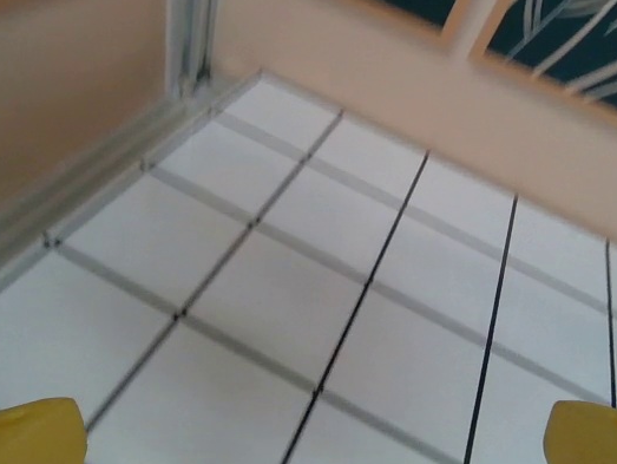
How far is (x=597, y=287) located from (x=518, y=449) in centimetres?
19.9

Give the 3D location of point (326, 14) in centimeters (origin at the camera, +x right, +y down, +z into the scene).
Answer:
(1.7, -20.8, 45.5)

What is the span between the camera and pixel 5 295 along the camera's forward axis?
10.90 inches

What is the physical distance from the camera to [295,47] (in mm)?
487

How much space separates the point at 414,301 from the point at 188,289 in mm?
167

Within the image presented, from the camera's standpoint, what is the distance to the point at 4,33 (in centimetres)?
31.1

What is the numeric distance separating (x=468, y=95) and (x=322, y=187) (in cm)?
16.9

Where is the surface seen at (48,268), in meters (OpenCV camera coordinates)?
(-0.166, 0.023, 0.296)

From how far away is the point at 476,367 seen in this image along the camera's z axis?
0.326m

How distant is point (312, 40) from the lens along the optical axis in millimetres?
476

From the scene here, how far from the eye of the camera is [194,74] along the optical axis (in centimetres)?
52.2

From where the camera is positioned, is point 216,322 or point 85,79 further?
point 85,79

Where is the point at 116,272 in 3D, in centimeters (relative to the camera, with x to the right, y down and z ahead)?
(-12.7, 2.7, 30.7)

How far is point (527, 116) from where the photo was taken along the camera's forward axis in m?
0.437

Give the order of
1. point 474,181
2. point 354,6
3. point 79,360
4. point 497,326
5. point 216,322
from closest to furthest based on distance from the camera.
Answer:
1. point 79,360
2. point 216,322
3. point 497,326
4. point 354,6
5. point 474,181

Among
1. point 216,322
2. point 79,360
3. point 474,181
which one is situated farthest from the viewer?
point 474,181

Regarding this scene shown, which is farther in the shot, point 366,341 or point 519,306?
point 519,306

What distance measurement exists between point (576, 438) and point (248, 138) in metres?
0.391

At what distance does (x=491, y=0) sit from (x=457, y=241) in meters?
0.203

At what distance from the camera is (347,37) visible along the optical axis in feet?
1.508

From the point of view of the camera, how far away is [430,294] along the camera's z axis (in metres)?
0.362

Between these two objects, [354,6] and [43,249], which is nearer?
[43,249]

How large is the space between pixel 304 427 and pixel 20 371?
0.161 meters
